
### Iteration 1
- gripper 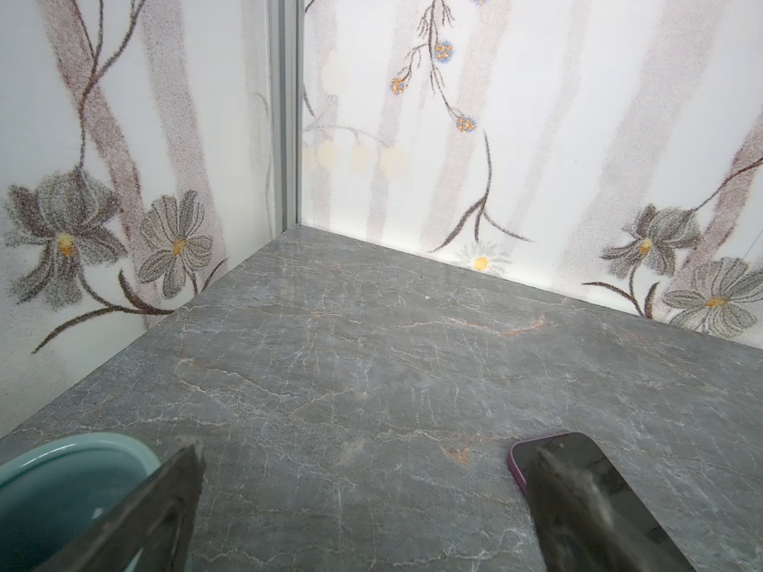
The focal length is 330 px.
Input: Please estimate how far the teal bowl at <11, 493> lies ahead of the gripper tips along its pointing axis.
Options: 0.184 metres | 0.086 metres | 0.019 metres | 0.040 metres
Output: 0.019 metres

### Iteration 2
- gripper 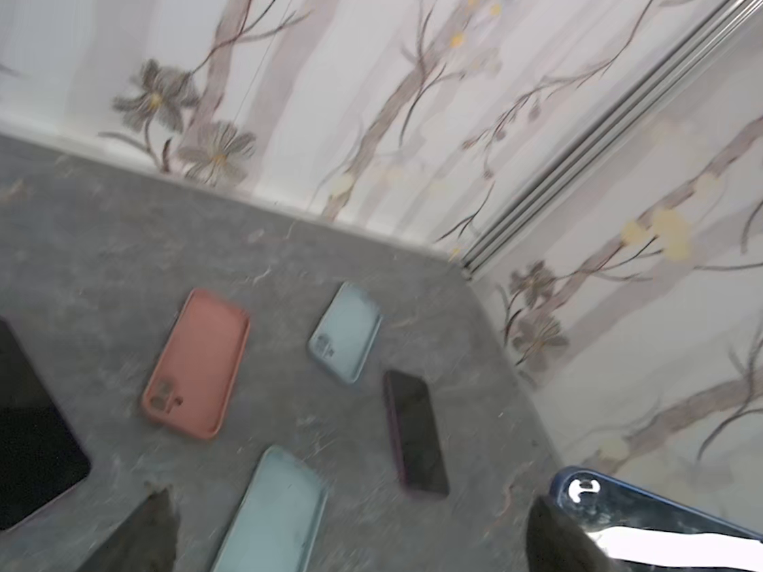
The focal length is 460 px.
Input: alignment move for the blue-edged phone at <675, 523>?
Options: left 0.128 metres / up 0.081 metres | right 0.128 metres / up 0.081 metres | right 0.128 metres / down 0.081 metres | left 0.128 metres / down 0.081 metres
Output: right 0.128 metres / down 0.081 metres

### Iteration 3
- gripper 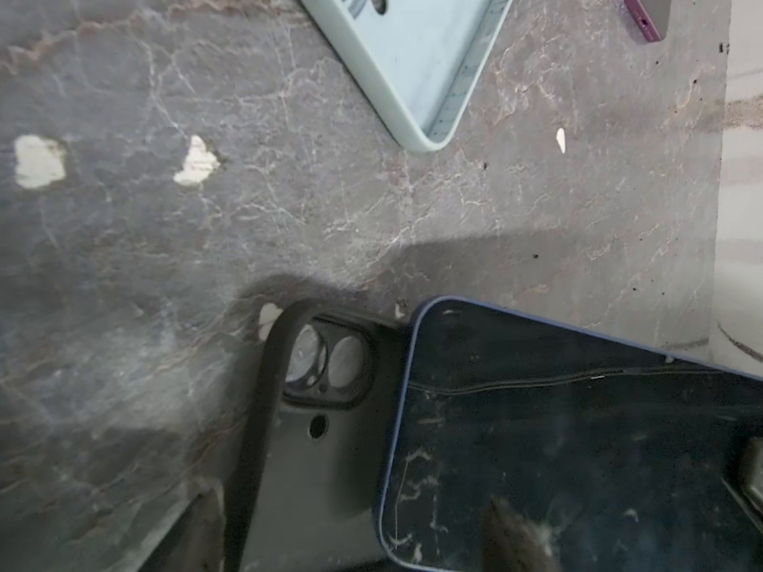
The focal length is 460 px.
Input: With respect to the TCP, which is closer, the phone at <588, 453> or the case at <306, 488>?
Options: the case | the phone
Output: the case

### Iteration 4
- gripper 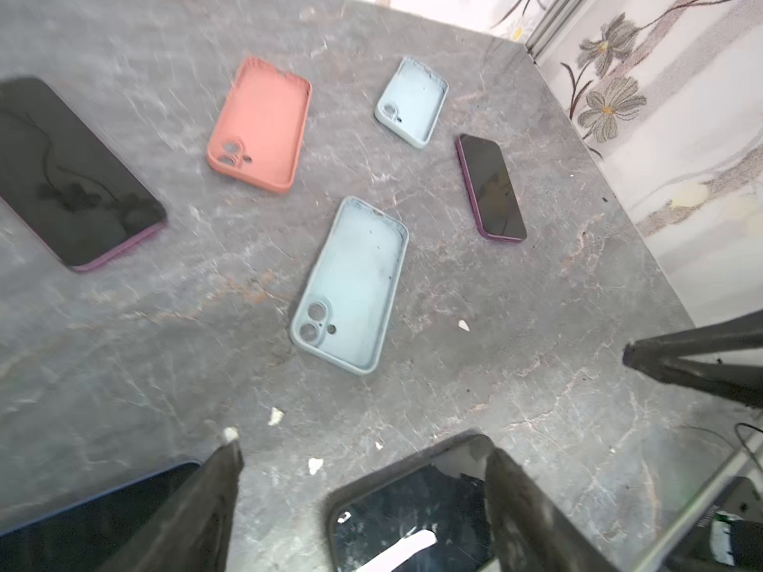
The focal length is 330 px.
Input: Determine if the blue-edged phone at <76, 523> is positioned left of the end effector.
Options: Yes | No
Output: Yes
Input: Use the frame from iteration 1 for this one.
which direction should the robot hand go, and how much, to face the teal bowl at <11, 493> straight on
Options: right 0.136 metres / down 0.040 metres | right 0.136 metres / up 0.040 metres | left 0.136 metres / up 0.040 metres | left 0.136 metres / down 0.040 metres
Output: left 0.136 metres / down 0.040 metres

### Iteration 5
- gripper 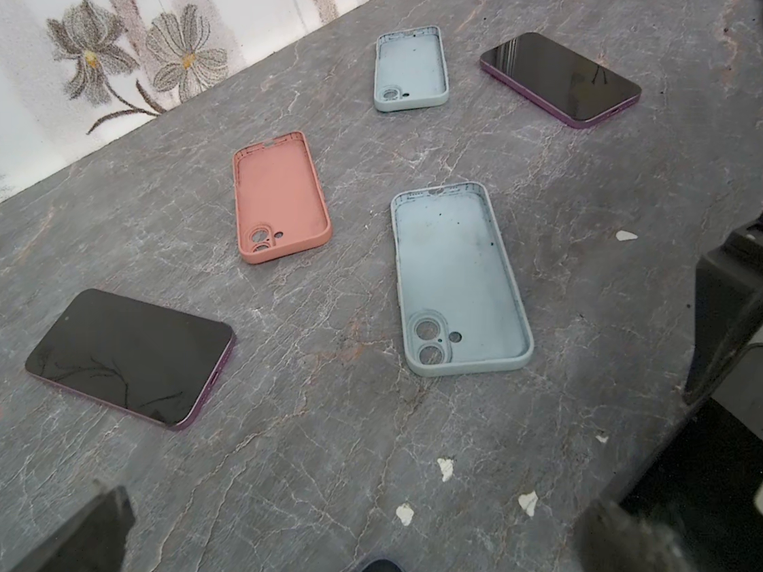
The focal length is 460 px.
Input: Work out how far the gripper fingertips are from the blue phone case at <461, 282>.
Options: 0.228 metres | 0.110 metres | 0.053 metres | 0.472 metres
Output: 0.228 metres

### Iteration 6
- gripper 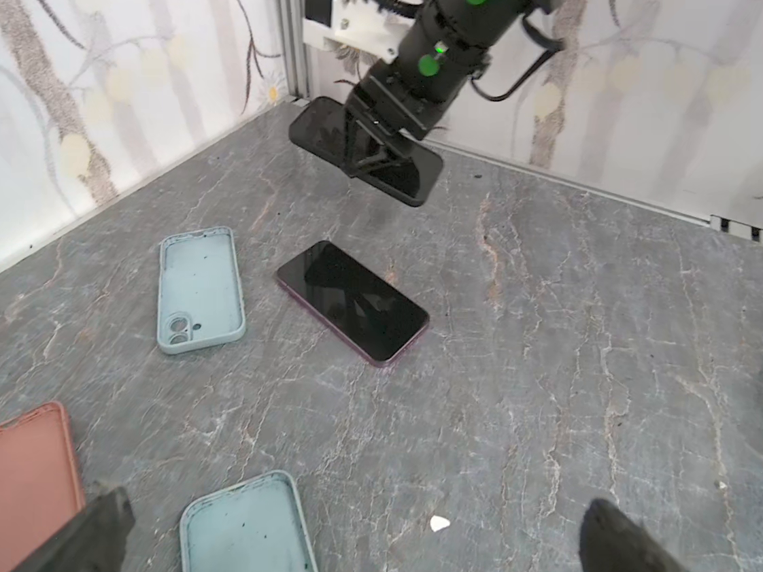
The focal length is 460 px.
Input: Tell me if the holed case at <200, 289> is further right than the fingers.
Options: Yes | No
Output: No
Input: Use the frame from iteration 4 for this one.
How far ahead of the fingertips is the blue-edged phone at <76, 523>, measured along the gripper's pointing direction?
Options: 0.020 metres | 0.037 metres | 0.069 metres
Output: 0.037 metres
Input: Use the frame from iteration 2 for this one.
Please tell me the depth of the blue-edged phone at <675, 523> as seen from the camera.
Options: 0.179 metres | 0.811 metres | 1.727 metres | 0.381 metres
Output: 0.179 metres
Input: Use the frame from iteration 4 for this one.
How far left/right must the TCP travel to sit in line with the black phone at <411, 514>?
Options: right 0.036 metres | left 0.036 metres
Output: right 0.036 metres
